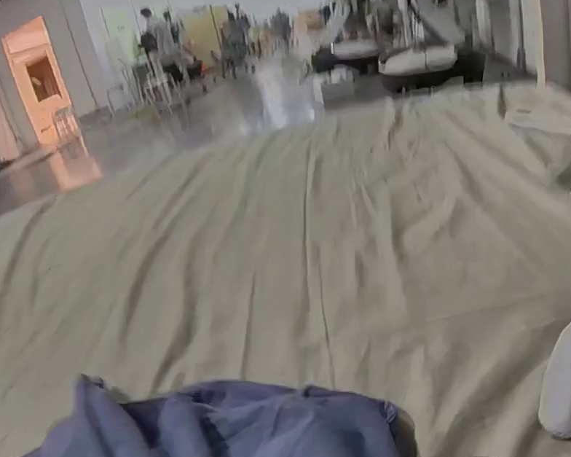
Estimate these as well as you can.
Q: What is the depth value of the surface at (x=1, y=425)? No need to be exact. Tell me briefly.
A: Roughly 0.36 meters from the viewpoint.
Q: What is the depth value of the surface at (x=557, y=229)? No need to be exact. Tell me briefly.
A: Roughly 0.39 meters from the viewpoint.
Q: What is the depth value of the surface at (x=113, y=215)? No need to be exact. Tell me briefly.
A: Roughly 0.80 meters from the viewpoint.
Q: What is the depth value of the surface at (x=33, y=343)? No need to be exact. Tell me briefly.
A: Roughly 0.48 meters from the viewpoint.
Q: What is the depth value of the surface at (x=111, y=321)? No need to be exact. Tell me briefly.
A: Roughly 0.47 meters from the viewpoint.
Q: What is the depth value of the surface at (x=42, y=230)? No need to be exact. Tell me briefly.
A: Roughly 0.87 meters from the viewpoint.
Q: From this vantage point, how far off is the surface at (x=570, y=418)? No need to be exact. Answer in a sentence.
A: I'd say 0.20 meters.
